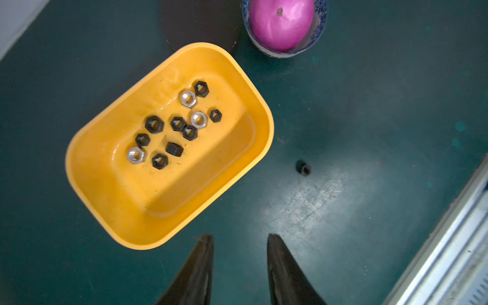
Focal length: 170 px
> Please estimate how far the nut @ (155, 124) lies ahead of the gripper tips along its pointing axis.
19.1 cm.
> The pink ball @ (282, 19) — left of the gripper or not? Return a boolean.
False
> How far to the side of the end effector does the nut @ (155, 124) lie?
13.4 cm left.
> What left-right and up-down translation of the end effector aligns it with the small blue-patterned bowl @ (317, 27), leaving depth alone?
10.5 cm right, then 12.1 cm up.
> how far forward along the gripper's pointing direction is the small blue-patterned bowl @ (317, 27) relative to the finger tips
21.7 cm.
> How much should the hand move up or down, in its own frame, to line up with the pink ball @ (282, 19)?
12.3 cm up.
